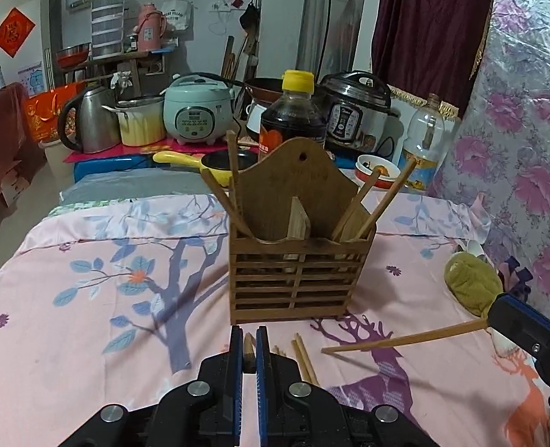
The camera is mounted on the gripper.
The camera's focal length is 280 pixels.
What's the camera-distance offset of pixel 469,261 beyond pixel 48,385, in cm? Roughly is fine. -> 20
depth from camera for pixel 158,221
(in cm) Roughly is fine. -> 45
In this picture, how far from the camera is pixel 52,325, in cm? Roughly is fine. -> 25
i need the depth for pixel 390,212
(in cm) Roughly is fine. -> 57
Let me know the depth of pixel 252,247. (in cm) Roughly is fine. -> 26
Say the depth of pixel 340,375. (in cm) Roughly is fine. -> 26
In the actual world, pixel 469,261 is how far from pixel 158,221, in cm? Roughly is fine. -> 53
Estimate the distance that separates pixel 340,375 and pixel 390,212. (in cm) Roughly is fine. -> 41
